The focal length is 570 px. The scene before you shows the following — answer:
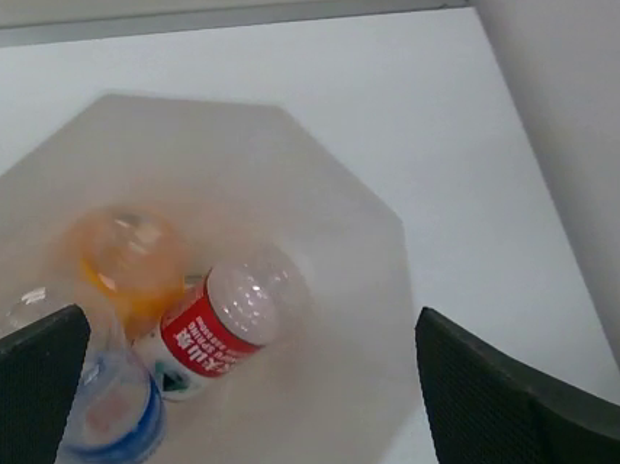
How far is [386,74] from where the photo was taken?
27.11 inches

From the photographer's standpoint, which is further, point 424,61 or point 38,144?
point 424,61

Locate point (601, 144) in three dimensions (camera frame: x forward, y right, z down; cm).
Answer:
(67.5, 33.3, -10.0)

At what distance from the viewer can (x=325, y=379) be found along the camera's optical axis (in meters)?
0.555

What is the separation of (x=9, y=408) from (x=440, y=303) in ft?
1.836

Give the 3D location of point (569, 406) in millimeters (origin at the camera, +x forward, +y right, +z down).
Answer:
(85, 38, 26)

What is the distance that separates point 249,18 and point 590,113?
406 millimetres

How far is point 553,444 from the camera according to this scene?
0.250 ft

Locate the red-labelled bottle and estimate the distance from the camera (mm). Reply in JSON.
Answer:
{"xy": [221, 331], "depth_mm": 360}

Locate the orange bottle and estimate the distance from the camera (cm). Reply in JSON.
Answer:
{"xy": [129, 254], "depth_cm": 37.6}

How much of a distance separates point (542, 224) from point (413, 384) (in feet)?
0.878

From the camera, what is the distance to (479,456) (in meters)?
0.101

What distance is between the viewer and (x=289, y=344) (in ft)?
1.812

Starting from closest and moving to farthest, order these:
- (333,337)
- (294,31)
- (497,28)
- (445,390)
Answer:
(445,390) < (333,337) < (294,31) < (497,28)

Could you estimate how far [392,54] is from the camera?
70.0 centimetres

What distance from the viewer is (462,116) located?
2.325 ft

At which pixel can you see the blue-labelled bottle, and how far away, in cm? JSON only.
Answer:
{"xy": [119, 421], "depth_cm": 33.5}

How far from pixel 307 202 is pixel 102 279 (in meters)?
0.286

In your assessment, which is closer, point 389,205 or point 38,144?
point 38,144

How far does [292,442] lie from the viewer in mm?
526
